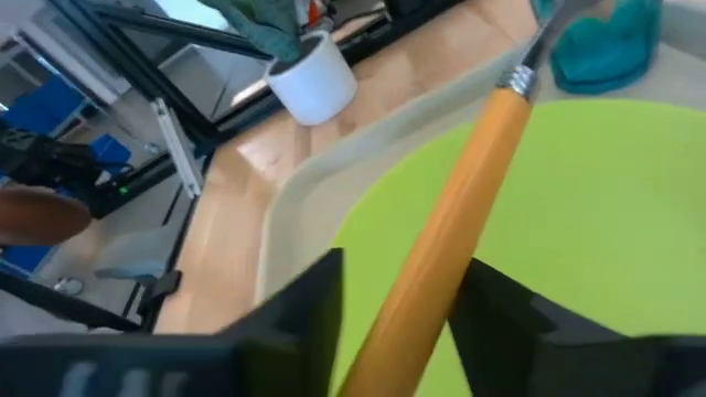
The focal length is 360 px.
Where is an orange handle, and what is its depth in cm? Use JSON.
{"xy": [386, 371], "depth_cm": 7.3}
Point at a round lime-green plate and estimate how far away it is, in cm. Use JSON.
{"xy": [594, 236], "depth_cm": 18.2}
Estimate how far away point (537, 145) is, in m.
0.233
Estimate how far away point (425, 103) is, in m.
0.315
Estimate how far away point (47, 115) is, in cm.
293.9
